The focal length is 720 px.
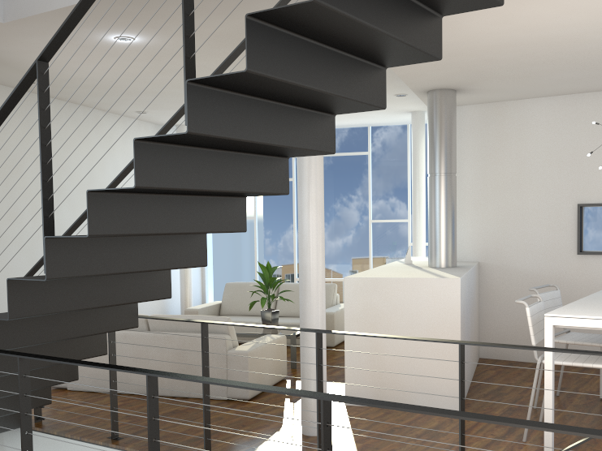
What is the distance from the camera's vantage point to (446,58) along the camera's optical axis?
448 centimetres

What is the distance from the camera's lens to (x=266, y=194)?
10.3ft

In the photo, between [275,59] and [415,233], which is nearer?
[275,59]

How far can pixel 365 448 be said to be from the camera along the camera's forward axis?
147 inches

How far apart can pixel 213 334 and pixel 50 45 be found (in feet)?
8.59

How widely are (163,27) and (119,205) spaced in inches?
82.3

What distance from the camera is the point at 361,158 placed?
9.17 metres

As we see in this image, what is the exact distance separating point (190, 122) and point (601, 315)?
89.2 inches

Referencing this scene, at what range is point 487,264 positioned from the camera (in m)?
6.16

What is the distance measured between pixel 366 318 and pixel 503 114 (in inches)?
97.4

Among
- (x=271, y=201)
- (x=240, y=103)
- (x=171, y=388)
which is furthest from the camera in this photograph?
(x=271, y=201)

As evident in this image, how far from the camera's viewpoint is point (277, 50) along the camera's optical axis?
234 centimetres

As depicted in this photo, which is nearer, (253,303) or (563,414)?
(563,414)

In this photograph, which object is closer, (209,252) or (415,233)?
(415,233)

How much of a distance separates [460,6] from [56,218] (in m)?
5.13

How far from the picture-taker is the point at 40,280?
9.11ft

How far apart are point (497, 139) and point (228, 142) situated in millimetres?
4015

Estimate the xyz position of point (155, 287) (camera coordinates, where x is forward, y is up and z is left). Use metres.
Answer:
(3.56, -0.31, 0.72)

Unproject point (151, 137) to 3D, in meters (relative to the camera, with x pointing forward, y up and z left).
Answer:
(2.44, 0.29, 0.50)

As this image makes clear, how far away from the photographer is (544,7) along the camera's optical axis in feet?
11.3

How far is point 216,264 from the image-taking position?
32.1 feet

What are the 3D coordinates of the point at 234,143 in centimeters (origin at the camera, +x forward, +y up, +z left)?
(264, 30, 24)

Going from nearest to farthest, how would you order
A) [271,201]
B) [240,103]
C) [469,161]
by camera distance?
[240,103] < [469,161] < [271,201]
